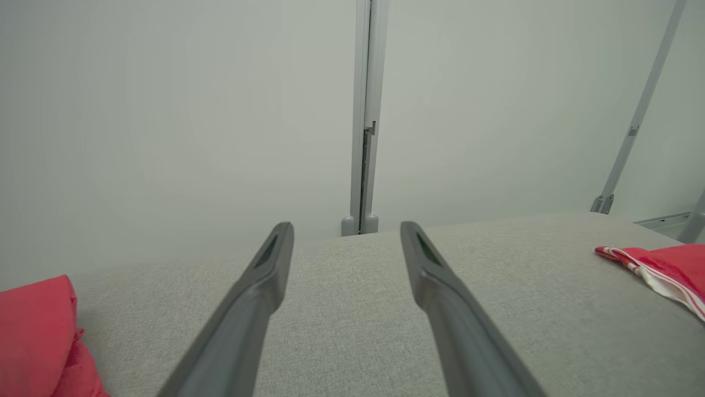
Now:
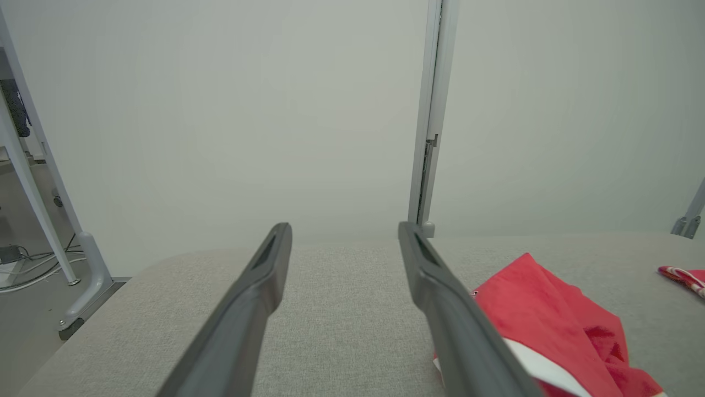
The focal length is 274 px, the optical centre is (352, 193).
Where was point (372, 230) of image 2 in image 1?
[311, 228]
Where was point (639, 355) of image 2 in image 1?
[594, 349]
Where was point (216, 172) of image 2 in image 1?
[113, 172]
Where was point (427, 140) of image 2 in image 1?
[365, 128]
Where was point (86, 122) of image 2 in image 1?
out of view
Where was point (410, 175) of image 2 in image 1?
[349, 166]
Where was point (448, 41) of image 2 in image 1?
[382, 20]
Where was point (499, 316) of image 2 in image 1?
hidden
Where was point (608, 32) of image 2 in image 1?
[535, 20]
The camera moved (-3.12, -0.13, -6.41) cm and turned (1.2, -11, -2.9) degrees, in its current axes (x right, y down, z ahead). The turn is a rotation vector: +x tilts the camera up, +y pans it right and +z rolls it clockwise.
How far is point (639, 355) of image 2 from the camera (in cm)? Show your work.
In image 1: (594, 349)
Lens distortion: too large to triangulate
Depth by eye ~ 25.3 cm
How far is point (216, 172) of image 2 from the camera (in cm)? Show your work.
In image 1: (113, 172)
Lens distortion: too large to triangulate
Depth by eye ~ 71.3 cm
